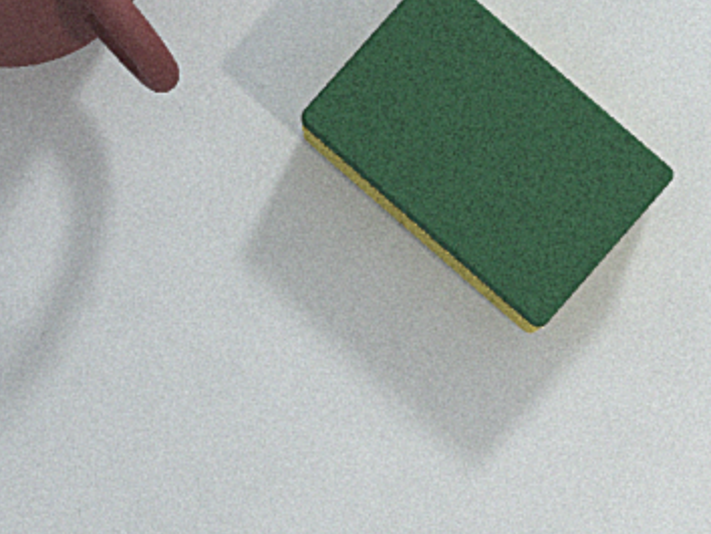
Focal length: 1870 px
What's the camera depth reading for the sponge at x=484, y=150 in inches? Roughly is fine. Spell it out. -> Twenty-one inches.
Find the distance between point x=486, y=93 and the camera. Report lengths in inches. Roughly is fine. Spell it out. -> Twenty-one inches.
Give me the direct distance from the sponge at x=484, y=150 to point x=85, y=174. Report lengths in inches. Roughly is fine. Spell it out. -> Five inches.
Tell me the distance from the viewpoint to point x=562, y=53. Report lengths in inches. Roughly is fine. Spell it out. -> Twenty-two inches.
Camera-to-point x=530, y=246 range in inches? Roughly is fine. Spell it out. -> Twenty-one inches.
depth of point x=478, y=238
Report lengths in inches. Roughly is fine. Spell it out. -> Twenty-one inches.
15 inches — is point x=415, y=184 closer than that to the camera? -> No.
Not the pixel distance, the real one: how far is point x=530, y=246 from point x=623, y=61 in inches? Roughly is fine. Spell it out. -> Three inches.
